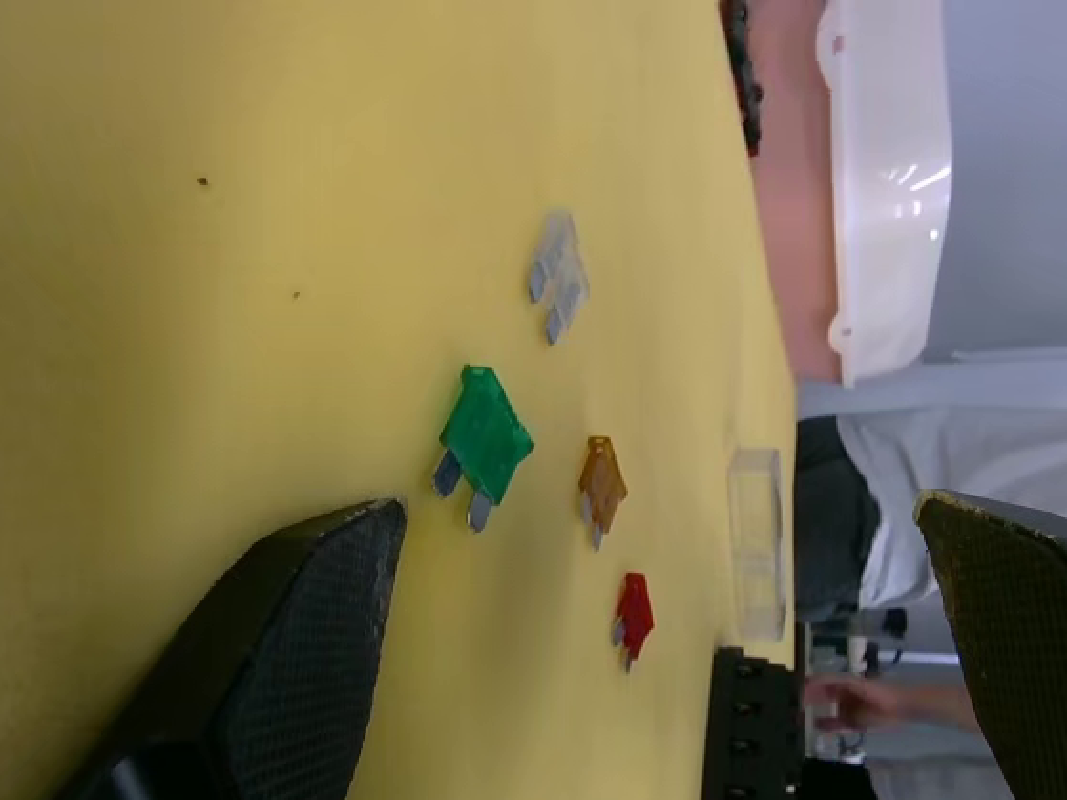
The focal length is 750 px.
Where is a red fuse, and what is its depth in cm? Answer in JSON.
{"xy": [634, 611], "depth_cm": 18.6}
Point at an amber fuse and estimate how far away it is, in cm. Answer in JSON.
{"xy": [600, 482], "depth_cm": 16.2}
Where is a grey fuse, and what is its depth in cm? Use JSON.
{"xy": [558, 273], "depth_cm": 14.5}
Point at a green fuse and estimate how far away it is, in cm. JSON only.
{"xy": [485, 434], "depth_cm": 11.2}
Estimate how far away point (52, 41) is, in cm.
5.7
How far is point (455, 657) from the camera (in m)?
0.108
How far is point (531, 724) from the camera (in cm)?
13.1
